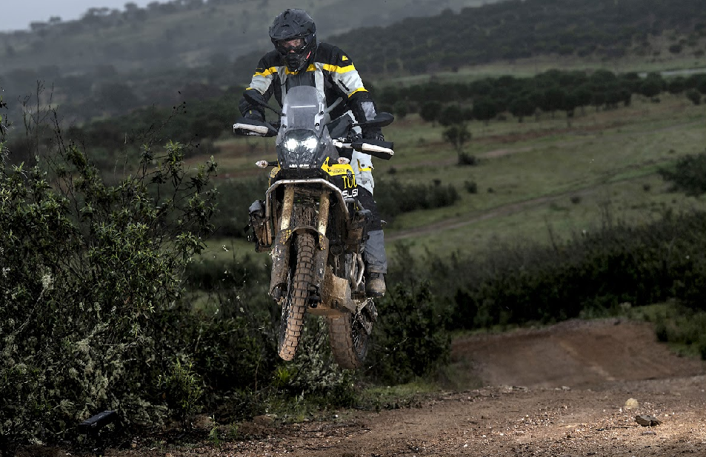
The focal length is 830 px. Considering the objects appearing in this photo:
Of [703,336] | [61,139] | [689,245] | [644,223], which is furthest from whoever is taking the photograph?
[644,223]

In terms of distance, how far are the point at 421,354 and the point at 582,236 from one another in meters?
13.0

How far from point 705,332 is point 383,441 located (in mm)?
11702

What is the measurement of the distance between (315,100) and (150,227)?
3.33 meters

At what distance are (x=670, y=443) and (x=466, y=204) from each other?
35042mm

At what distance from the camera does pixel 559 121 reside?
65438 mm

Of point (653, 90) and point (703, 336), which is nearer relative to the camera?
point (703, 336)

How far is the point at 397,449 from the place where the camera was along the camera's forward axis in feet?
27.2

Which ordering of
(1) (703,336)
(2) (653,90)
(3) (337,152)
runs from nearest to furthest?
1. (3) (337,152)
2. (1) (703,336)
3. (2) (653,90)

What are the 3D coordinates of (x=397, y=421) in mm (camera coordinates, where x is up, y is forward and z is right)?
(-2329, 9984, 535)

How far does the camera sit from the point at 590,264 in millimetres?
22016

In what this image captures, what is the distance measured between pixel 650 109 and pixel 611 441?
61650 millimetres

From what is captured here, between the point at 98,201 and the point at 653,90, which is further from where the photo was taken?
the point at 653,90

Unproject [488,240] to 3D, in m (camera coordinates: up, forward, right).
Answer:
(-0.48, 33.38, 5.46)

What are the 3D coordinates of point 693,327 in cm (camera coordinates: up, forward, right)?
(-213, 1795, 738)

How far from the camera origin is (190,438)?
891 centimetres

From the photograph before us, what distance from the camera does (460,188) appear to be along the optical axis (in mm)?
45156

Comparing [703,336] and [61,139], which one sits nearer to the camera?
[61,139]

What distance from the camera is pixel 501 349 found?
63.0 feet

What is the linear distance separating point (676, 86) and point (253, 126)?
220 ft

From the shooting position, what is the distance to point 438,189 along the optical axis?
43562 mm

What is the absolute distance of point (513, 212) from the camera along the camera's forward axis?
40.0 m

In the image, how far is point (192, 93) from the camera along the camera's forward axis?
67.2 meters
